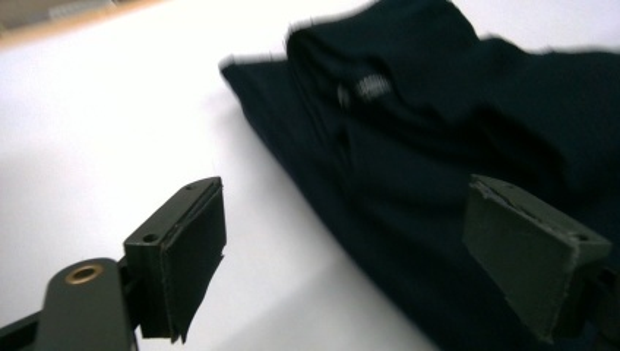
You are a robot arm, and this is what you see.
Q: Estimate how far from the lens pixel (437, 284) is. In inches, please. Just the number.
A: 5.1
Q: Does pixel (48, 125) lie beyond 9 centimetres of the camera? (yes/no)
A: yes
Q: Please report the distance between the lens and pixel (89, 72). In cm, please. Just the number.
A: 27.9
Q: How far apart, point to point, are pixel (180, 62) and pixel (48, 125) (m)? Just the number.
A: 0.112
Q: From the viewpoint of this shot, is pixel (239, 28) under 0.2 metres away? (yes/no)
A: no
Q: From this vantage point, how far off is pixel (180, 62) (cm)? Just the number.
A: 28.2
